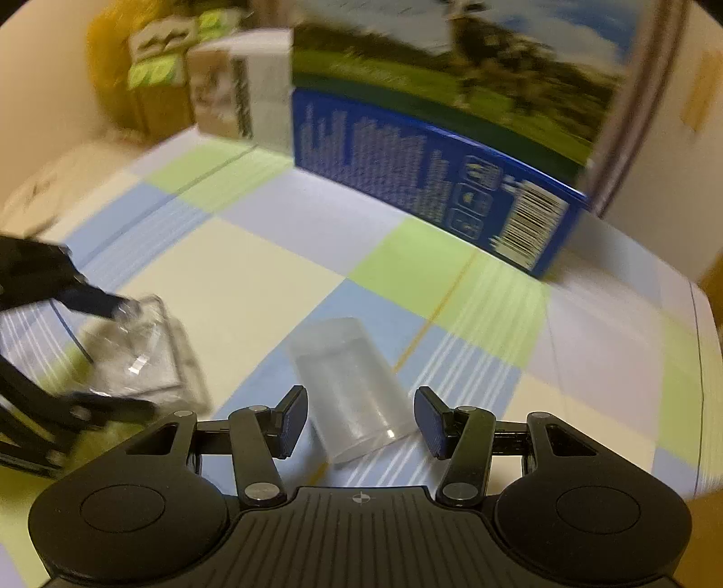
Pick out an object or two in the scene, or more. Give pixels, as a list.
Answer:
- frosted plastic cup [348,376]

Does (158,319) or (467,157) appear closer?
(158,319)

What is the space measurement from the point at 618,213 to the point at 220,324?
1159mm

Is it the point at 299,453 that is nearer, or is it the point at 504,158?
the point at 299,453

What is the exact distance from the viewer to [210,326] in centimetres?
21.2

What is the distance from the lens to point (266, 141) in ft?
1.124

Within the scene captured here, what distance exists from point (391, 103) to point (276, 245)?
5.88 inches

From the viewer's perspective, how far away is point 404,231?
0.933 ft

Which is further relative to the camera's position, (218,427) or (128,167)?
(128,167)

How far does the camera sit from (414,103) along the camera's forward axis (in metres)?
0.224

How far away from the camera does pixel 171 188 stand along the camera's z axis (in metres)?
0.304

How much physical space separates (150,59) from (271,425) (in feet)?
4.250

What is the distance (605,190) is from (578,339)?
41.71 inches

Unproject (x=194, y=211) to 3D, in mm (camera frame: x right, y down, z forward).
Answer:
(-158, -97, 283)

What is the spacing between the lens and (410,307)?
23.6cm

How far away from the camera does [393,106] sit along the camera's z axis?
0.774 feet

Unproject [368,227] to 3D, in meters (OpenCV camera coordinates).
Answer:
(0.007, -0.073, 0.283)

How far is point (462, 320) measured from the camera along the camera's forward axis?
233mm
